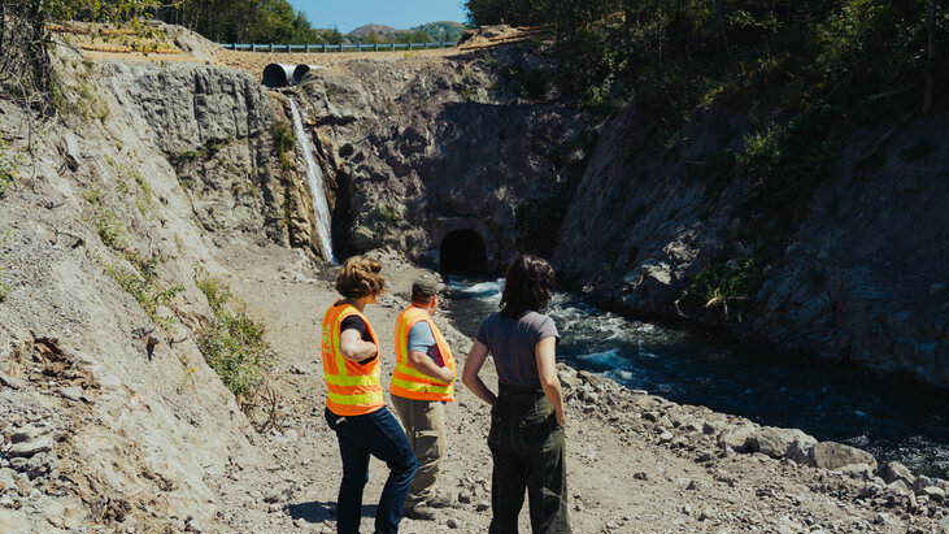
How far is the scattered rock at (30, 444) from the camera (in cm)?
446.1
